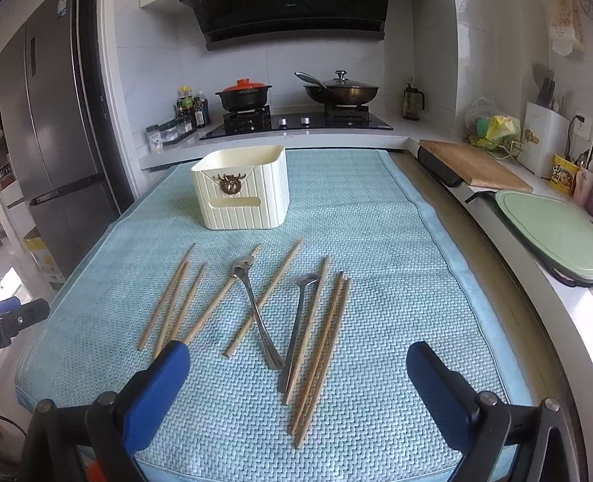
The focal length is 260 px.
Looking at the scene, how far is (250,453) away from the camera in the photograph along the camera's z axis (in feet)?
0.58

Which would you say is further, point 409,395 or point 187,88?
point 187,88

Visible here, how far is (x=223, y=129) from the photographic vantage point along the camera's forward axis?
1.04m

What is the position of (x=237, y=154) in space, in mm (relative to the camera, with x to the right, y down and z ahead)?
(-119, -177, 507)

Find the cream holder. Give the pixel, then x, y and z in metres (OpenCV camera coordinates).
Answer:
(244, 193), at (-0.087, -0.080, 0.429)

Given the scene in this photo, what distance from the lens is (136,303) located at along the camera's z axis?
321mm

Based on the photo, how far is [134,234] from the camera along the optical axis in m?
0.48

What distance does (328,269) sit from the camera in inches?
14.75

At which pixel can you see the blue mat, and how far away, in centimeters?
(387,233), 43.5 centimeters

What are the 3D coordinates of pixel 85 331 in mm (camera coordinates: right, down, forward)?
(-318, 127, 281)

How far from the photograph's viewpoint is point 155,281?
1.176ft

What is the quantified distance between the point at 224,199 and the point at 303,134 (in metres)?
0.50

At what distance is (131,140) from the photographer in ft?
2.70

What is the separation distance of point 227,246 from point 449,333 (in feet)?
1.19

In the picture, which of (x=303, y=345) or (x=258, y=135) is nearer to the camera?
(x=303, y=345)

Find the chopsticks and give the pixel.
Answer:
(318, 345)

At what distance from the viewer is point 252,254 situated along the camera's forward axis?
0.40m

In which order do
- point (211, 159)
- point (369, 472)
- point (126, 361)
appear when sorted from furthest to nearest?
point (211, 159), point (126, 361), point (369, 472)

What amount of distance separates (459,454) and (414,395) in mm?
84

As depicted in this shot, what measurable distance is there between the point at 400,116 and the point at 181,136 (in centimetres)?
101.6
